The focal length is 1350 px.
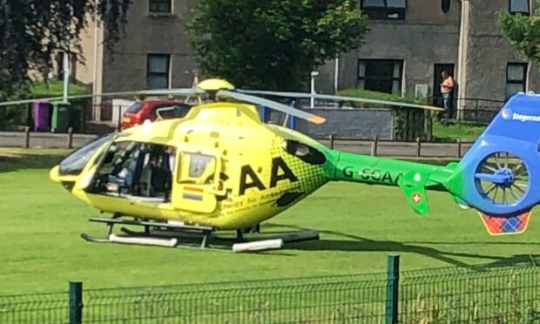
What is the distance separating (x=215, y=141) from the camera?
21000 mm

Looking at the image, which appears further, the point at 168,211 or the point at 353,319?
the point at 168,211

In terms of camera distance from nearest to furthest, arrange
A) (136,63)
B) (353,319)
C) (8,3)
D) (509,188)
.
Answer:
(353,319), (509,188), (8,3), (136,63)

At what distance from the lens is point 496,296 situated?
45.0 ft

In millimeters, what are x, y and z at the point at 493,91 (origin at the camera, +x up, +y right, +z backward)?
(3220, 10261, -61781)

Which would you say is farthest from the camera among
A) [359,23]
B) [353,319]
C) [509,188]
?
[359,23]

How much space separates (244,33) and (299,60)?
2.12 metres

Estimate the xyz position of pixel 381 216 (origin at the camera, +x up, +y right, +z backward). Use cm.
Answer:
(-108, 221, -2658)

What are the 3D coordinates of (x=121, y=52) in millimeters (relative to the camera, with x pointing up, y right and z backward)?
(4703, -6390, -57875)

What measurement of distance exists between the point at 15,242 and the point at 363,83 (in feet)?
133

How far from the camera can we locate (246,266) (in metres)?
19.5

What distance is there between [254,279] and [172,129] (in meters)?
4.16

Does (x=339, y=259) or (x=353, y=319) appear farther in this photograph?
(x=339, y=259)

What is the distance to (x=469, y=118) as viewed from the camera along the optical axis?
197 ft

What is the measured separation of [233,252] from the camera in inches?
821

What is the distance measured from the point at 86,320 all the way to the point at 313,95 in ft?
28.8

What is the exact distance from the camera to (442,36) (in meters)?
61.9

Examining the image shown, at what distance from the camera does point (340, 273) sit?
62.1ft

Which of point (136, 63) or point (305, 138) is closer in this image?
point (305, 138)

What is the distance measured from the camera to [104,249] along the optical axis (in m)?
20.5

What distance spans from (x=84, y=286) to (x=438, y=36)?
46.7 metres

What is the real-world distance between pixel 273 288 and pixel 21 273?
4.49 meters

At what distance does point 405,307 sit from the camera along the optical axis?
13.1m
